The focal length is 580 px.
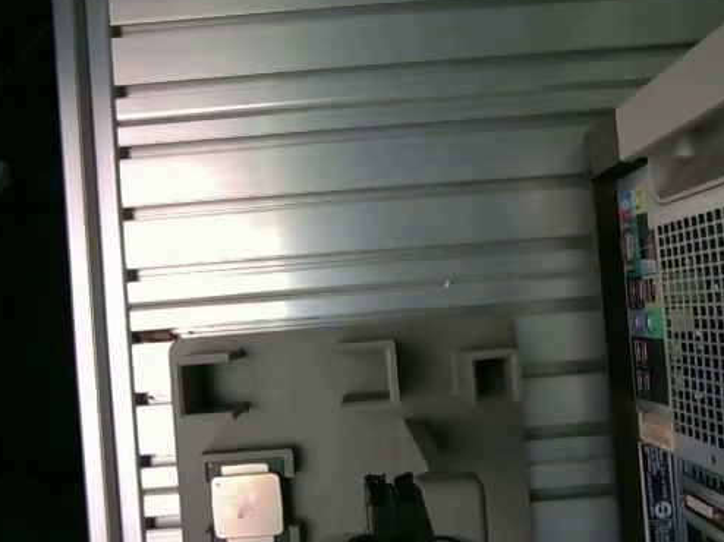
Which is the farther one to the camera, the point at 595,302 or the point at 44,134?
the point at 44,134

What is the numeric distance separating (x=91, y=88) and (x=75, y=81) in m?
0.010

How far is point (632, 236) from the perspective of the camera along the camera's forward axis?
33.9 cm

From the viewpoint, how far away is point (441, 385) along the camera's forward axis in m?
0.360

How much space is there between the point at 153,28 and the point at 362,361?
0.256 m

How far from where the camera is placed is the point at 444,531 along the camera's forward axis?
0.216 m

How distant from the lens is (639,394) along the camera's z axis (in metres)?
0.341

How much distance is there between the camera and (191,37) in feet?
1.253

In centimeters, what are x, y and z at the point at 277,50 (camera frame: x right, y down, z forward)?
(-5.4, -14.2, 38.1)

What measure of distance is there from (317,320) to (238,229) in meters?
0.077

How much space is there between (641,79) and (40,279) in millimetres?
1178

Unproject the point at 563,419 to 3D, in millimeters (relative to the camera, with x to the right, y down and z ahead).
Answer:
(127, 94, 363)

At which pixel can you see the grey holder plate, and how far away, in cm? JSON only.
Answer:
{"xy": [327, 413], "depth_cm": 35.7}

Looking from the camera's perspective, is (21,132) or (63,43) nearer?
(63,43)

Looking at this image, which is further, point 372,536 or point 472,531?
point 472,531

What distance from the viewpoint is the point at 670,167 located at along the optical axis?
30.2 centimetres

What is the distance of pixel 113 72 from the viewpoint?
38.0 centimetres

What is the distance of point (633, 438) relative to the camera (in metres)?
0.345

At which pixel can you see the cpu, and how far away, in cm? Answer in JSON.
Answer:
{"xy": [248, 501], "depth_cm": 33.8}
